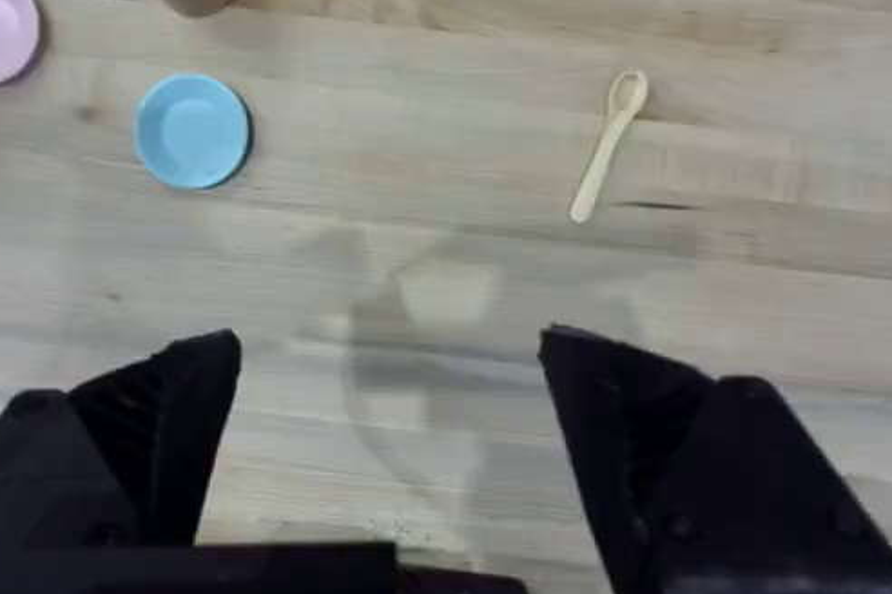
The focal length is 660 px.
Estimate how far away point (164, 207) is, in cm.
47.0
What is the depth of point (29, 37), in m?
0.456
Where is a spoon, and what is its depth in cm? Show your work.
Pixel: (628, 87)
Opposite edges: (569, 212), (639, 71)
Size in the image = sqrt((639 - 569)^2 + (212 - 71)^2) = 157 px
Real size ≈ 10.8 cm
Distance = focal length * real size / size in the image = 660 * 10.8 / 157 = 45.4 cm
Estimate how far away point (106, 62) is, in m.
0.466
